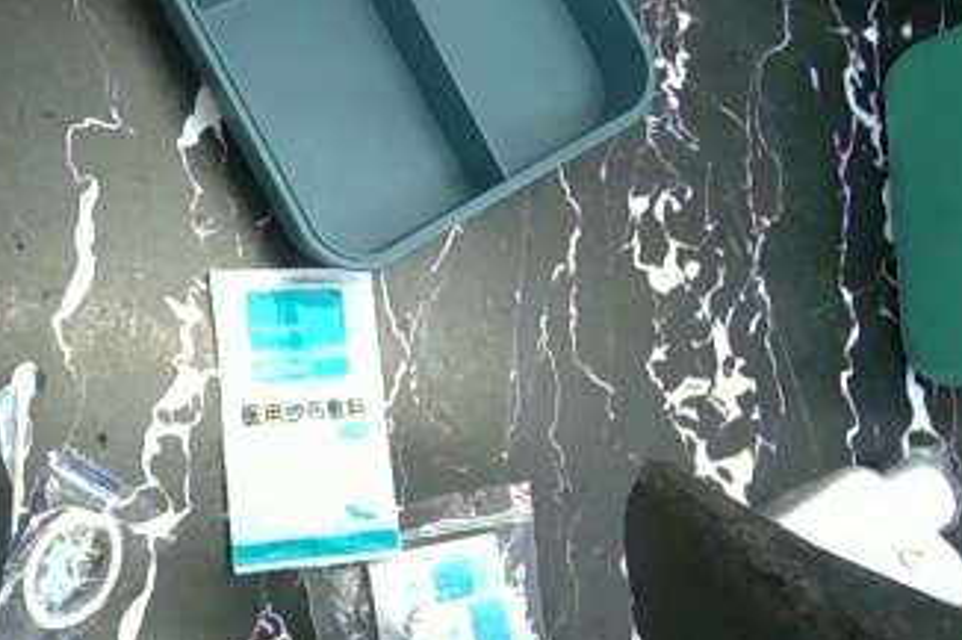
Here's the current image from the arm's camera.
The breadth of the blue-and-white pack located at (296, 334) is about 5.7 cm.
The range from the camera to the blue-and-white pack located at (296, 334) is 39.9 cm.
In real life, the blue-and-white pack located at (296, 334) is about 10.1 cm long.
